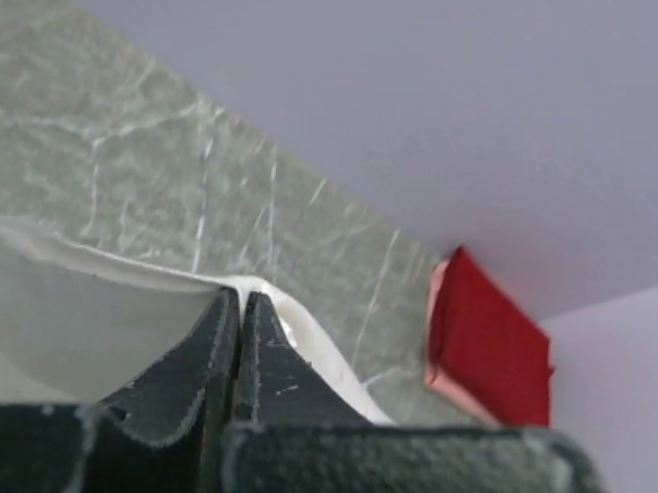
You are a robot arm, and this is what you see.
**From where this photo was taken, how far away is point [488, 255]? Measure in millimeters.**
976 millimeters or so.

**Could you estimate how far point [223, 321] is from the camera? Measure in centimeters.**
Depth: 12.0 centimeters.

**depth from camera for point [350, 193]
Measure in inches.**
I'd estimate 34.9 inches.

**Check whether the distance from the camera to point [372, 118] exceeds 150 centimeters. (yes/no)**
No.

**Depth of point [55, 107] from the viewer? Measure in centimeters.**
59.8 centimeters or so.

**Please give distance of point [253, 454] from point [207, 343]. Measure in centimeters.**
The distance is about 7.5 centimeters.

